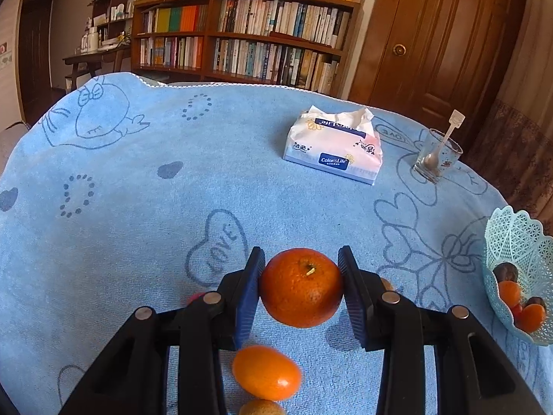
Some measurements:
**After a quarter turn clockwise, is the spoon at column 431, row 161 below or above the oval orange fruit at column 266, row 373?**
Below

**In the OpenGL convention, where the camera looks down the negative z axis, which object has a z value nearer to zero, the oval orange fruit at column 266, row 373 or the tissue pack at column 337, row 143?**
The oval orange fruit

**To get the oval orange fruit at column 266, row 373 sharp after focusing on the tissue pack at column 337, row 143, would the focus have to move farther out?**
No

**If this shot were printed on clear film and looked at from the front, would the spoon at column 431, row 161 appear on the left or right of the tissue pack at column 337, row 143?**
Right

